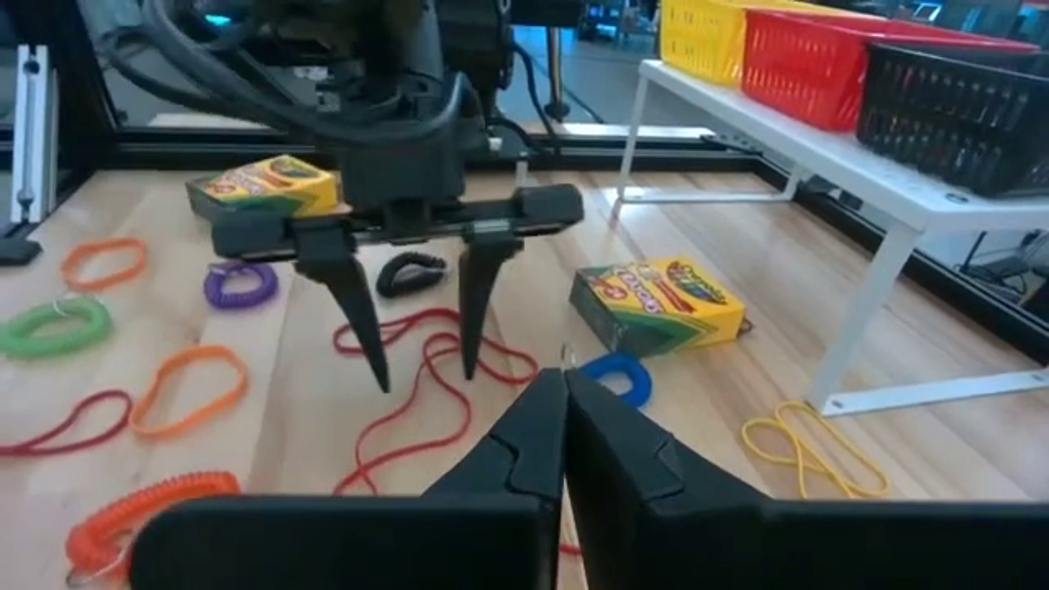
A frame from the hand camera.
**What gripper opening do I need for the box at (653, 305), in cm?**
10.5 cm

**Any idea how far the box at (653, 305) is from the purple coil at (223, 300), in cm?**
28.1 cm

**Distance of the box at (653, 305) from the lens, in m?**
0.349 m

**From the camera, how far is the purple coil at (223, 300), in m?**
0.346 m

